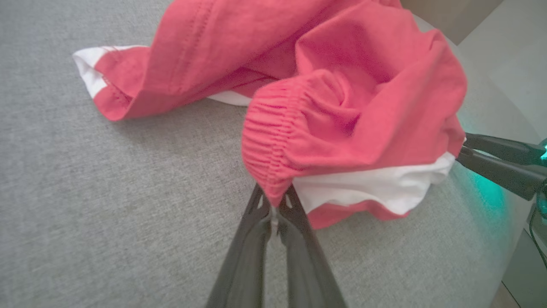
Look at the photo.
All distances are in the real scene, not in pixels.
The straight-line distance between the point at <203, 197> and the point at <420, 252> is 0.163 m.
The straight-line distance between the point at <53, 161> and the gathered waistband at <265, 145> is 0.109 m.
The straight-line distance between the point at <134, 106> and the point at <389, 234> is 0.180 m.
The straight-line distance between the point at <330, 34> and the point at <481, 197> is 0.244 m.
